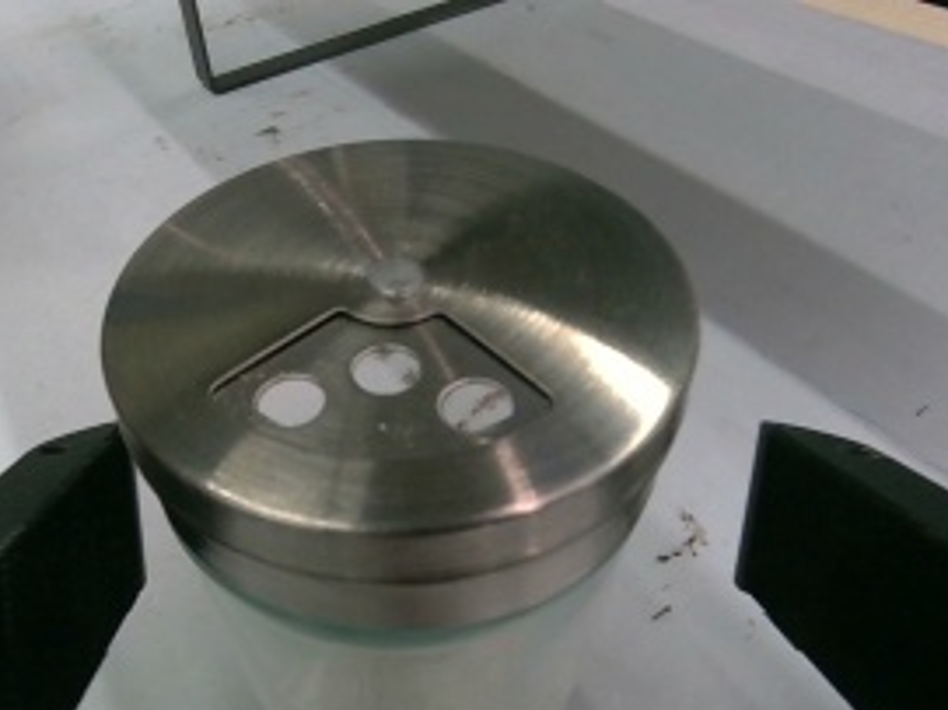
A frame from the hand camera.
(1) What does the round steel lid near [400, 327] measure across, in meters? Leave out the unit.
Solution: 0.041
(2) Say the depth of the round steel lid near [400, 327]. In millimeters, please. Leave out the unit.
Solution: 53
